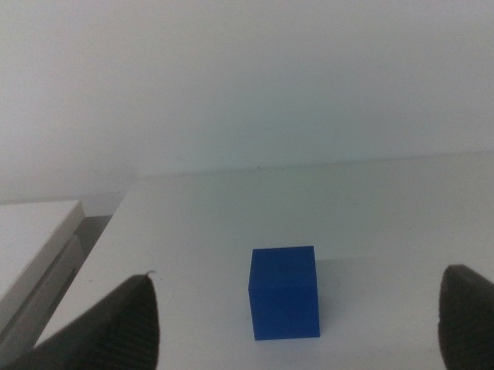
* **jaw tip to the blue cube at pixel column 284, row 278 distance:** 22.8cm
